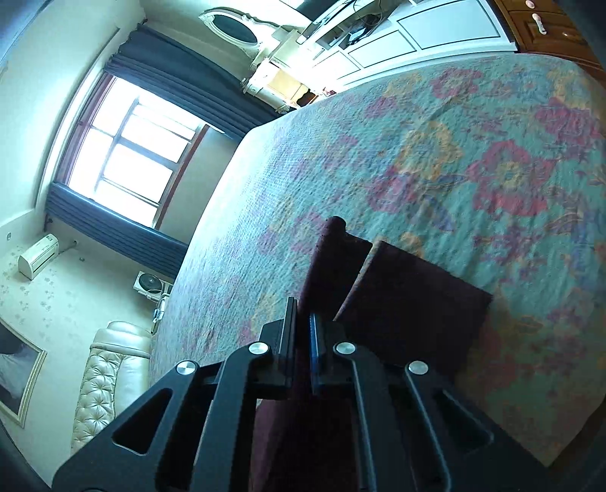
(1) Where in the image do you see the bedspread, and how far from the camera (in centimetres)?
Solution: [473, 159], 16.5cm
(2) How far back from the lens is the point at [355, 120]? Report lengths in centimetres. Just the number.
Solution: 37.0
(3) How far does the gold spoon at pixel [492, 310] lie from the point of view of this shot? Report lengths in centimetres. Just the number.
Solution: No gold spoon in this image
